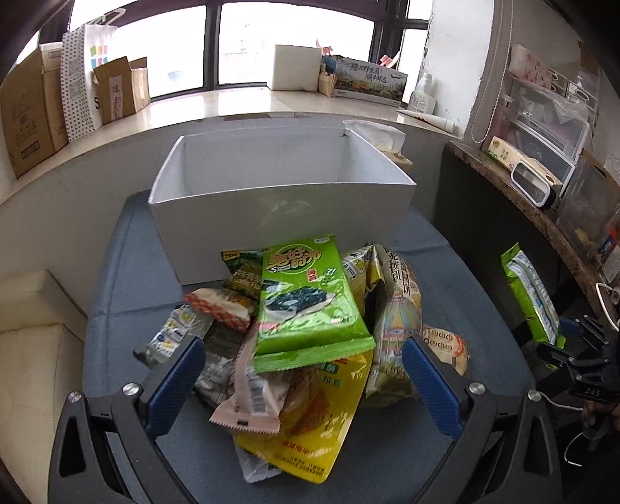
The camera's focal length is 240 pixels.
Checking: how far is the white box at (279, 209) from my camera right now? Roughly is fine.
22 cm
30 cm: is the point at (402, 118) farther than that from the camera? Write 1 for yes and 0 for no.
1
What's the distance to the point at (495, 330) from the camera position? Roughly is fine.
26 cm
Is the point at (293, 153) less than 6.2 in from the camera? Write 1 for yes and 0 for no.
0
